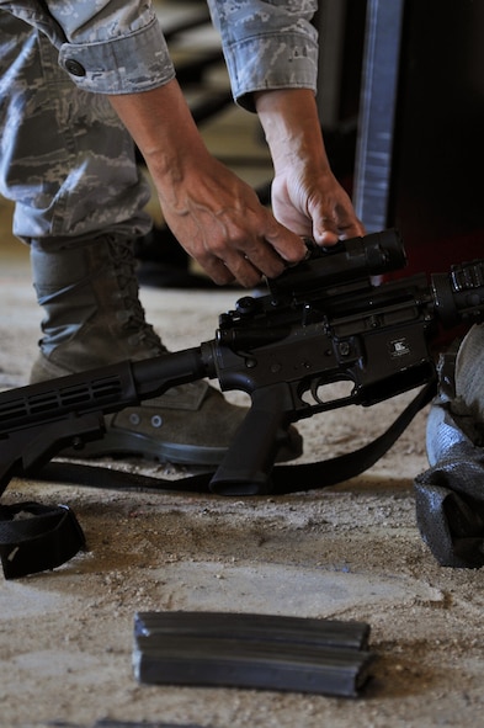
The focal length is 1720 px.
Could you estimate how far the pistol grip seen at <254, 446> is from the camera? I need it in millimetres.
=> Approximately 1506 millimetres
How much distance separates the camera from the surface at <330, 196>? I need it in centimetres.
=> Approximately 162.1 centimetres
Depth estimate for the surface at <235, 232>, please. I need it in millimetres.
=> Approximately 1504 millimetres
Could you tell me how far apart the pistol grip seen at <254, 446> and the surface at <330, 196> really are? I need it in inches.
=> Approximately 10.6 inches
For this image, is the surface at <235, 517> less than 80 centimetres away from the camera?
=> No
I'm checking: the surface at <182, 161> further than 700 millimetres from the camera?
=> Yes
